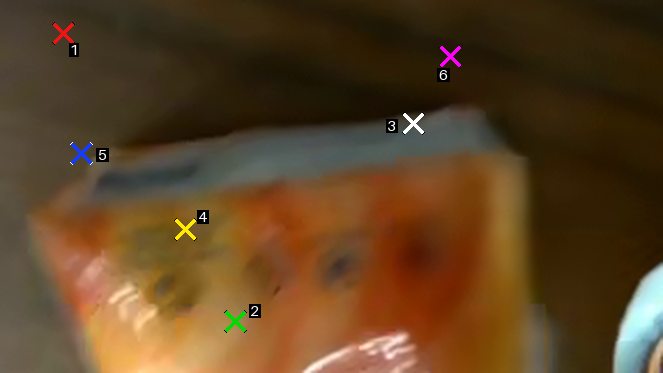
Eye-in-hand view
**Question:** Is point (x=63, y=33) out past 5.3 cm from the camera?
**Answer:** Yes.

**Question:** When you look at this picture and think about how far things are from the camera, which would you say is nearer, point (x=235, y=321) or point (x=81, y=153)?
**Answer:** Point (x=235, y=321).

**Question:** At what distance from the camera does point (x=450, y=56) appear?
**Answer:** About 9.8 cm.

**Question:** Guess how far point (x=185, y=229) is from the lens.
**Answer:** About 7.8 cm.

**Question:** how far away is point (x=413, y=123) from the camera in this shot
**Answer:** About 9.7 cm.

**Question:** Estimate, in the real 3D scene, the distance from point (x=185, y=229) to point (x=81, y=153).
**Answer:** About 3.3 cm.

